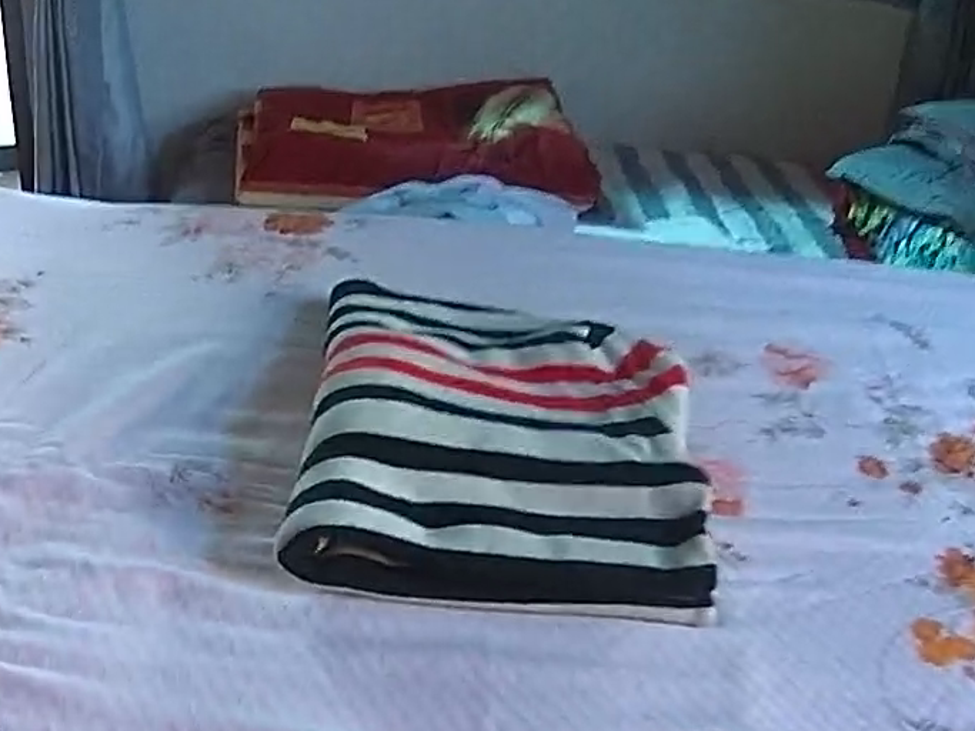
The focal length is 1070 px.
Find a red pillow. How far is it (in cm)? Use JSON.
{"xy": [314, 149], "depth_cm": 176.1}
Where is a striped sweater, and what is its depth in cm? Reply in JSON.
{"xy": [490, 457], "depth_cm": 54.3}
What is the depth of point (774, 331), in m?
0.768
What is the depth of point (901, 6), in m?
1.911
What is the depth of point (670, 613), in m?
0.504
